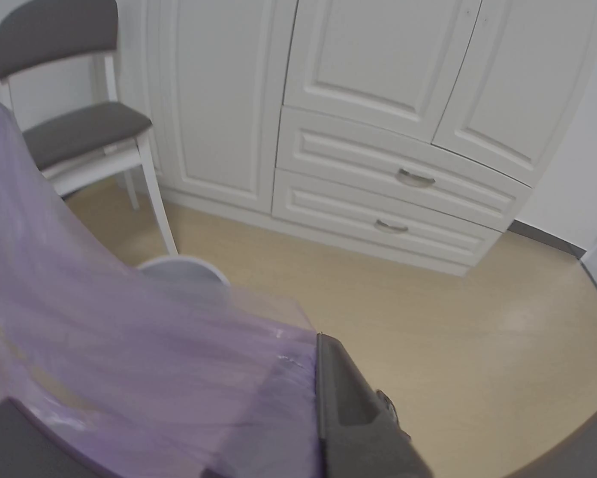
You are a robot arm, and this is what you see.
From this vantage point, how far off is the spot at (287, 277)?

69.5 centimetres

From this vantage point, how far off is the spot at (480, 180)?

50.3 centimetres

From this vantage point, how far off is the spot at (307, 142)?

56.7 centimetres

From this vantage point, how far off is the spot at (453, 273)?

77.4 centimetres

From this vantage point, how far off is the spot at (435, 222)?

63.5 centimetres

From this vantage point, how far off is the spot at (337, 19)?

34.9 centimetres

